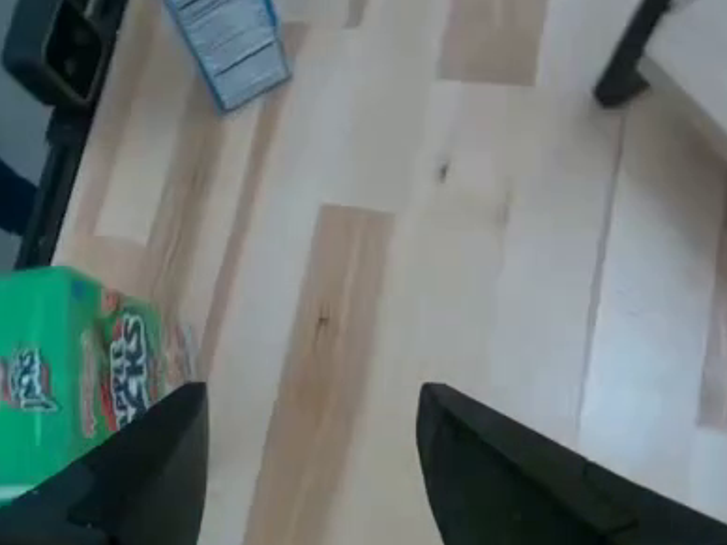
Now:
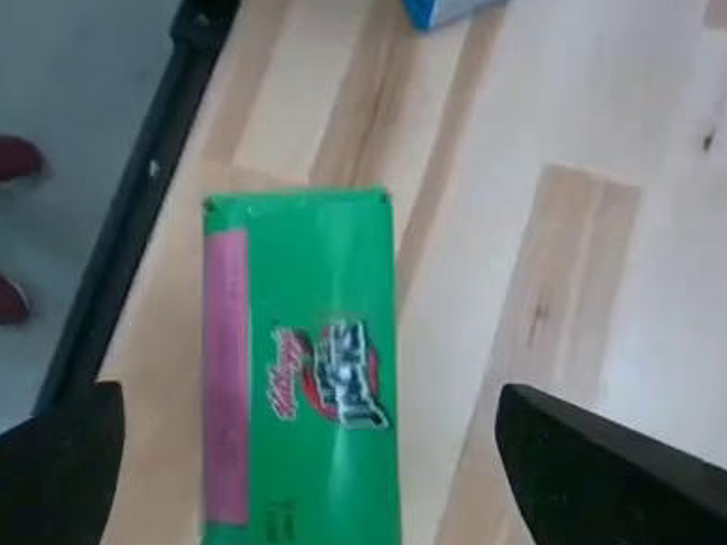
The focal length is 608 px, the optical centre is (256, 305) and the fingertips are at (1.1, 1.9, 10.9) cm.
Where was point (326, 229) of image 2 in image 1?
[26, 297]
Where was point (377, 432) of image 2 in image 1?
[47, 414]
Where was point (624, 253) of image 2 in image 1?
[383, 267]
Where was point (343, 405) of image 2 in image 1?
[24, 399]
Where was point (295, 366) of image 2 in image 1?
out of view
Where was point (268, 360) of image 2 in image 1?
out of view
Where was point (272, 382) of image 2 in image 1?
out of view
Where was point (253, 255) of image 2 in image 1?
out of view
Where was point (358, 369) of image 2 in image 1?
[34, 377]
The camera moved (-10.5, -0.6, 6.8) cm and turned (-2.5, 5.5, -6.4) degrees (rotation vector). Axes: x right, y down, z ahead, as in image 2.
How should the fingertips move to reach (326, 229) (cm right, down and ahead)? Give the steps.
Same point in image 1: (26, 297)
Lens distortion: small
Without the rotation = (26, 297) rotated by (2.5, -5.5, 6.4) degrees = (-40, 239)
Parallax in x = -40 - 326 = -366 px
Pixels from centre = -40 - 256 = -296 px
Depth = (focal length * move right - pixels from centre * move ahead) / parallax = (608 * (-10.5) - (-296) * 6.8) / (-366) = (-6384 - (-2012.8)) / (-366) = -4371.2 / (-366) = 11.9 cm
Right of the camera = (x - centre x) * depth / focal length = (326 - 256) * 11.9 / 608 = 1.4 cm
Down from the camera = (y - centre y) * depth / focal length = (229 - 305) * 11.9 / 608 = -1.5 cm
From the fingertips = (right, down, depth) - fingertips = (1.4, -1.5, 11.9) - (1.1, 1.9, 10.9) = (0.3, -3.4, 1.0) cm
Between the fingers? no
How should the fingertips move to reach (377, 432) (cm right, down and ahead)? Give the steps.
Same point in image 1: (47, 414)
Lens distortion: small
Without the rotation = (47, 414) rotated by (2.5, -5.5, 6.4) degrees = (-29, 363)
Parallax in x = -29 - 377 = -406 px
Pixels from centre = -29 - 256 = -285 px
Depth = (focal length * move right - pixels from centre * move ahead) / parallax = (608 * (-10.5) - (-285) * 6.8) / (-406) = (-6384 - (-1938)) / (-406) = -4446 / (-406) = 11.0 cm
Right of the camera = (x - centre x) * depth / focal length = (377 - 256) * 11.0 / 608 = 2.2 cm
Down from the camera = (y - centre y) * depth / focal length = (432 - 305) * 11.0 / 608 = 2.3 cm
From the fingertips = (right, down, depth) - fingertips = (2.2, 2.3, 11.0) - (1.1, 1.9, 10.9) = (1.1, 0.4, 0.1) cm
Between the fingers? yes
